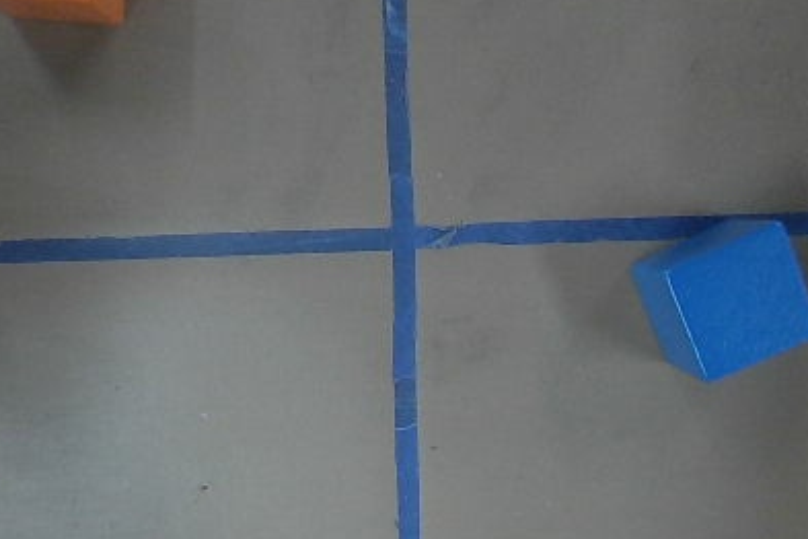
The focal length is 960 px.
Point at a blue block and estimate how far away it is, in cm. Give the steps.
Position in the image: (724, 295)
Opposite edges: (701, 233), (753, 363)
Apparent size = √((753 - 701)² + (363 - 233)²) = 140 px
Physical size ≈ 5.8 cm
Depth = focal length × physical size / apparent size = 960 × 5.8 / 140 = 39.8 cm
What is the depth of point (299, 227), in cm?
41.4
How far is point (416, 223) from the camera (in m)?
0.414
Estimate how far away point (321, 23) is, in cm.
39.8
